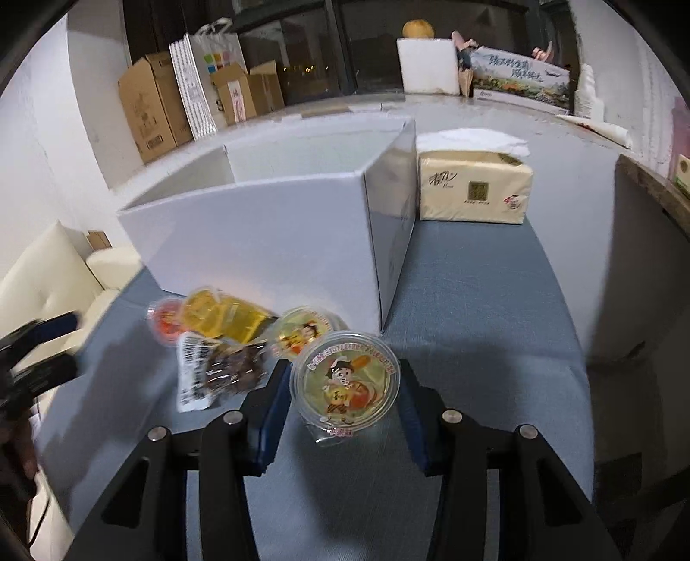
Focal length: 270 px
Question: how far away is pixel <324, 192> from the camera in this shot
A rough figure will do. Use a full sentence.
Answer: Pixel <324, 192> is at a depth of 12 centimetres.

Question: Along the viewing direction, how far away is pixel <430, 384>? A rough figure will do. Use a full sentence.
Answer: Seen from the camera, pixel <430, 384> lies at a depth of 16 centimetres.

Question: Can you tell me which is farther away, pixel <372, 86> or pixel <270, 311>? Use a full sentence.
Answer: In this photo, of pixel <372, 86> and pixel <270, 311>, the more distant one is pixel <372, 86>.

